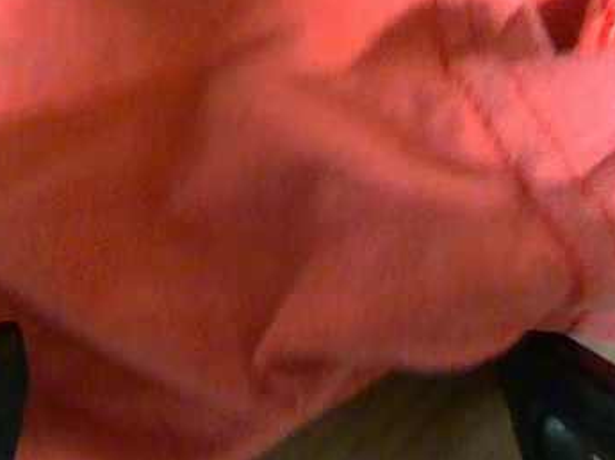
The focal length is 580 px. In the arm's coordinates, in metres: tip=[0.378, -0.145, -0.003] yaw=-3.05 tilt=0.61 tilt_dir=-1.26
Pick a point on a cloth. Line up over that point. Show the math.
Cloth: pixel (204, 102)
Spot straight below the gripper: (261, 366)
Error right in the image: about -0.010 m
Error up in the image: about 0.046 m
Image right, in the arm's axes = (cos(yaw), sin(yaw)) = (cos(-3.05), sin(-3.05)) = (-0.996, -0.091)
Image up, in the arm's axes = (-sin(yaw), cos(yaw)) = (0.091, -0.996)
Move = error right * image right + error up * image up = -0.010 * (-0.996, -0.091) + 0.046 * (0.091, -0.996) = (0.014, -0.045) m
Goal = tip + move = (0.378, -0.145) + (0.014, -0.045) = (0.392, -0.190) m
Distance to move = sqrt(0.014^2 + (-0.045)^2) = 0.047 m
Lined up to begin with (within 0.02 m)? 0.047 >= 0.02, so no
